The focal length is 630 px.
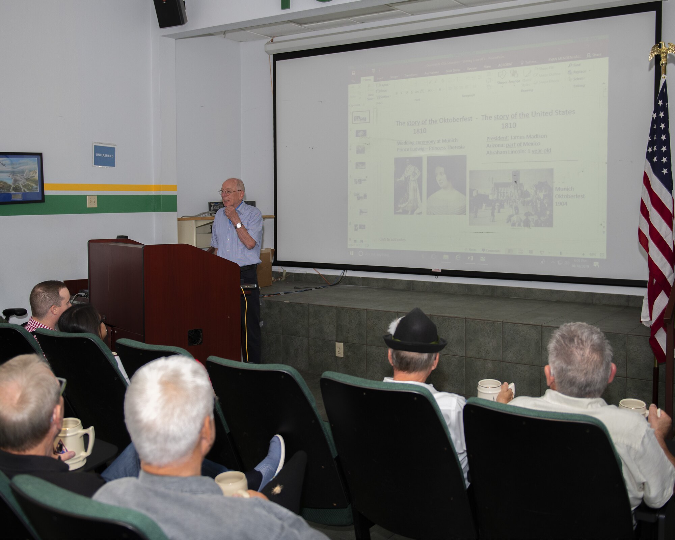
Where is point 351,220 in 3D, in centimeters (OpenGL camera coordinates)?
(14, 49, -625)

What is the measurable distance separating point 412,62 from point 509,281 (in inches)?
84.9

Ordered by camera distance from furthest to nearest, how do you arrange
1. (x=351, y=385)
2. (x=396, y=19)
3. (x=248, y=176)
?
(x=248, y=176)
(x=396, y=19)
(x=351, y=385)

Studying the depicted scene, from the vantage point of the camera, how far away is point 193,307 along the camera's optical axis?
4.09 metres

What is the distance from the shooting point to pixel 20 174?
483 cm

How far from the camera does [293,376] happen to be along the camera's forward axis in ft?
6.45

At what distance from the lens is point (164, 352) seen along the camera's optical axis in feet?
7.79

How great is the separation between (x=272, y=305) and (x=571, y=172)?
2.73 m

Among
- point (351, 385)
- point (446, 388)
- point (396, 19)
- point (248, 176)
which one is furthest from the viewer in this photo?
point (248, 176)

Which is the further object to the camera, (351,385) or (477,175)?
(477,175)

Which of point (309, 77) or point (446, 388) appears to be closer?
point (446, 388)

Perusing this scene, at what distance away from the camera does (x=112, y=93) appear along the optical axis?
5.54 meters

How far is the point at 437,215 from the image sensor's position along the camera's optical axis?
576 cm

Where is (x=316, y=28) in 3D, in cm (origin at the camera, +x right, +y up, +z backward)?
(-21, 240, -631)

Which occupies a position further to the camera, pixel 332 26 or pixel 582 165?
pixel 332 26

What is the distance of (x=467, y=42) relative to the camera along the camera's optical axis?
5.48 metres

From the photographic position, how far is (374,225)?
20.1 feet

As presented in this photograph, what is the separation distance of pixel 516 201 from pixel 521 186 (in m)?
0.13

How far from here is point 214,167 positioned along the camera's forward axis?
668 centimetres

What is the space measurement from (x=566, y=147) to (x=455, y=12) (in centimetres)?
157

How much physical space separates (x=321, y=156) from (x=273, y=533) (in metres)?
5.42

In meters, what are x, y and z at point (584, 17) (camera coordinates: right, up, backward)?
(1.92, 1.97, -4.95)

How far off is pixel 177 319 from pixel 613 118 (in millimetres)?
3608
